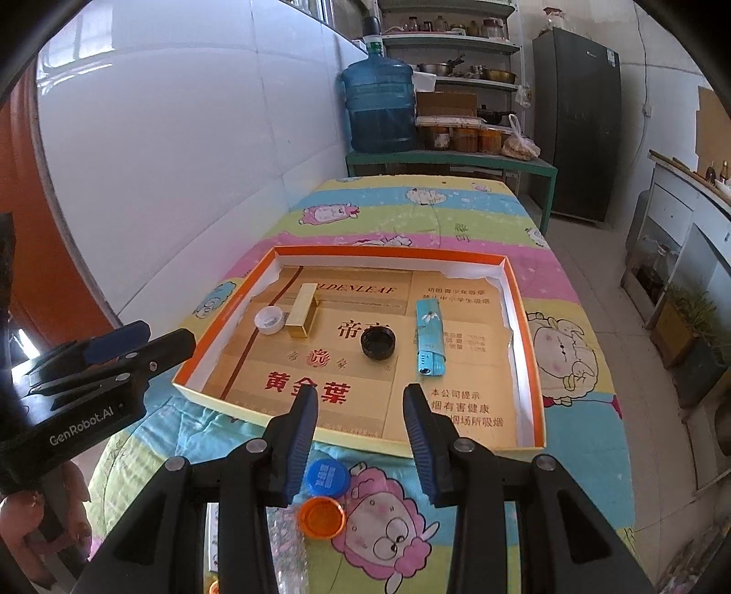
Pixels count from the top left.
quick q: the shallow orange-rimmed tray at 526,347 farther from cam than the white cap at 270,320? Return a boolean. False
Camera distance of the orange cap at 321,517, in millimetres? 150
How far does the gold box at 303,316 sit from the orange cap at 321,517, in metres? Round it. 0.18
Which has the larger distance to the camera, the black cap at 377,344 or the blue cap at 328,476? black cap
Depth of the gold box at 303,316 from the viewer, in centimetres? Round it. 27
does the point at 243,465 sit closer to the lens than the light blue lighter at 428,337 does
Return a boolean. True
